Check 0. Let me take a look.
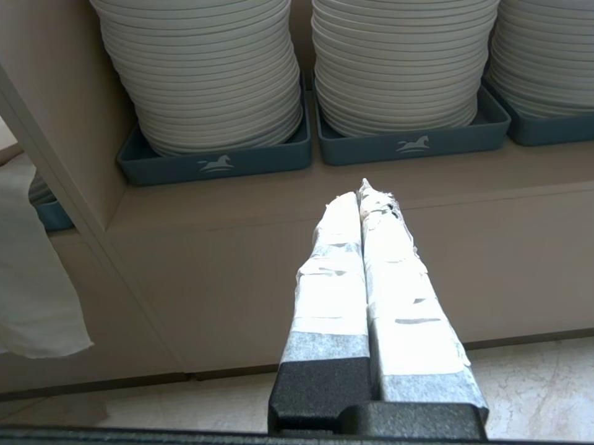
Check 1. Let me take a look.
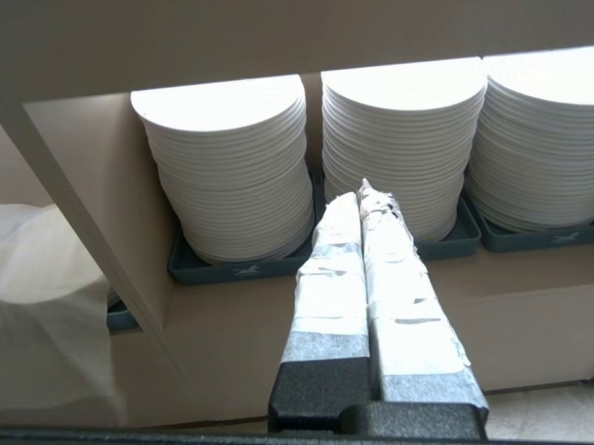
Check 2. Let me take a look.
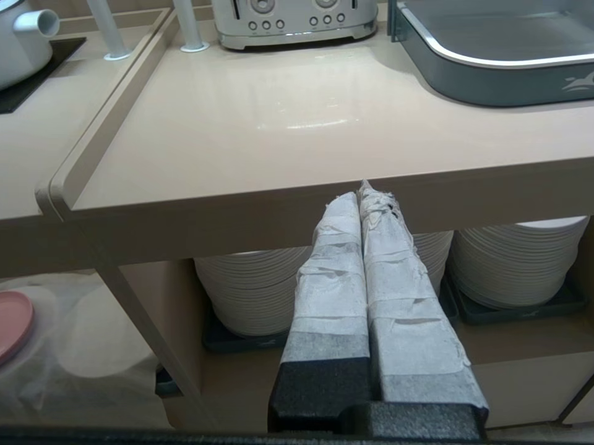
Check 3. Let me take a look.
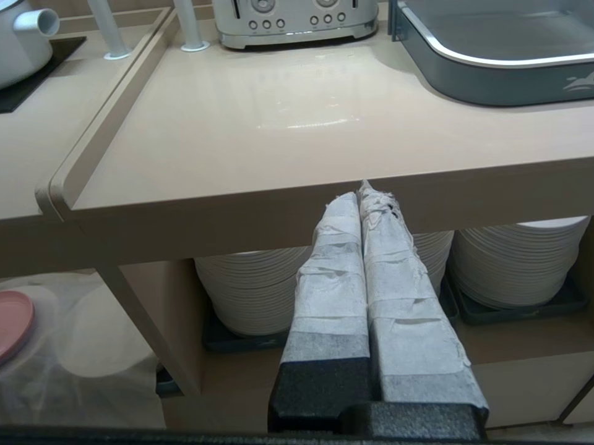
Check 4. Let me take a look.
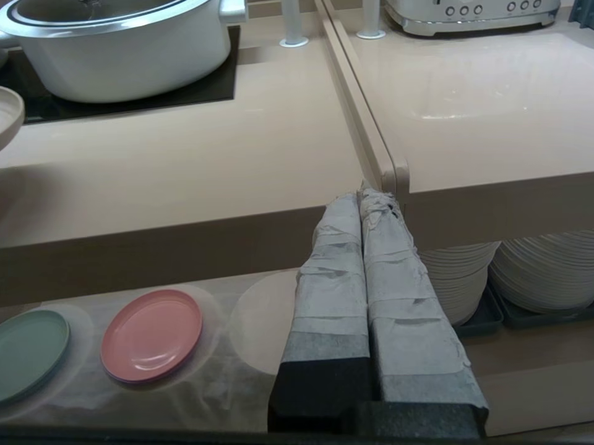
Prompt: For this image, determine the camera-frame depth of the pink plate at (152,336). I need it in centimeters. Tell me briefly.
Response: It's about 77.9 cm away.

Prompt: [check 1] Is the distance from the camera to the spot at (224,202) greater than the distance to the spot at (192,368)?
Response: No

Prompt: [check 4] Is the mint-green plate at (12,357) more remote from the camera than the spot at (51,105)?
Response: Yes

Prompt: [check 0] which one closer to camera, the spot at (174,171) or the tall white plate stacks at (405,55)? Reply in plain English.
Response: The tall white plate stacks at (405,55), by the look of it.

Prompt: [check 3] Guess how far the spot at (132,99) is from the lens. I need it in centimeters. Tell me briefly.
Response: Looks like 61.1 cm.

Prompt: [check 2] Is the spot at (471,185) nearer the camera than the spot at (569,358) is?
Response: Yes

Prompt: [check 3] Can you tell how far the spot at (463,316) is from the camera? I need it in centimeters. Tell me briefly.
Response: About 78.2 cm.

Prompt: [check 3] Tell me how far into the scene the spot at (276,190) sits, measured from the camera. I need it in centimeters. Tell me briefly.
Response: The spot at (276,190) sits about 42.0 cm away.

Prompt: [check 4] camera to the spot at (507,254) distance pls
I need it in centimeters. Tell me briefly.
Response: The camera is 75.7 cm from the spot at (507,254).

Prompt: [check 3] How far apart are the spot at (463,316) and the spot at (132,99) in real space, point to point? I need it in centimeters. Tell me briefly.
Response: About 71.5 cm.

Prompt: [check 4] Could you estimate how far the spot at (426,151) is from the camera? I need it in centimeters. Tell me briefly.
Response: It's roughly 44.3 cm from the lens.

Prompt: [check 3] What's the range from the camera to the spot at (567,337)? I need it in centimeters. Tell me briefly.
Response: Close to 74.2 cm.

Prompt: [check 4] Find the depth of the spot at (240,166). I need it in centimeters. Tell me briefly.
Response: It's roughly 46.1 cm from the lens.

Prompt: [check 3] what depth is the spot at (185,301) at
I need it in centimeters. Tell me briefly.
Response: Around 73.7 cm.

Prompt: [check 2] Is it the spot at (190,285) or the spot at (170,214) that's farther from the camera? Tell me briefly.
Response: The more distant is the spot at (190,285).

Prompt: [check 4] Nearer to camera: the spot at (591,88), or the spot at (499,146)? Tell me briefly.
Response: The spot at (499,146) is closer to the camera.

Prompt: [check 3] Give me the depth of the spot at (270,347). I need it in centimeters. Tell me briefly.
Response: About 81.0 cm from the camera.

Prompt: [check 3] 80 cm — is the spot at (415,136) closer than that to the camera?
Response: Yes

